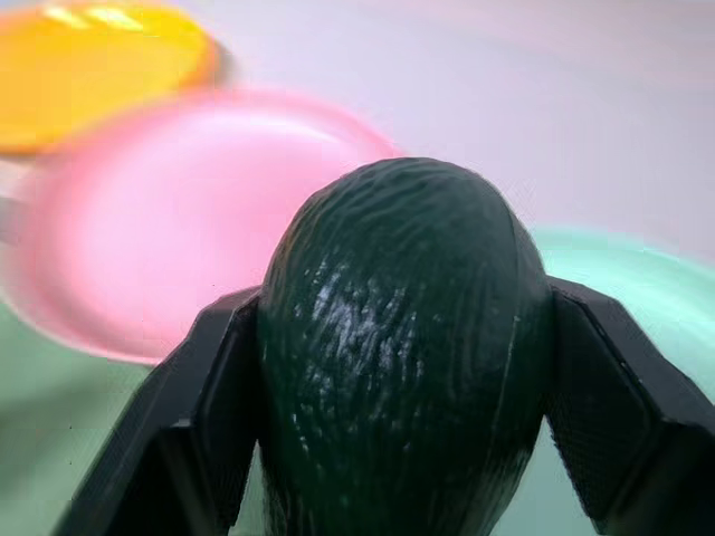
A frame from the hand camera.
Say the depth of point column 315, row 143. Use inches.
About 10.7 in from the camera.
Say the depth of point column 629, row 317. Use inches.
About 2.8 in from the camera.
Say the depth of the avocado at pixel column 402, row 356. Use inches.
About 2.4 in from the camera.
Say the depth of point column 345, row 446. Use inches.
About 2.4 in from the camera.
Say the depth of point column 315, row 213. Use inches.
About 3.1 in from the camera.
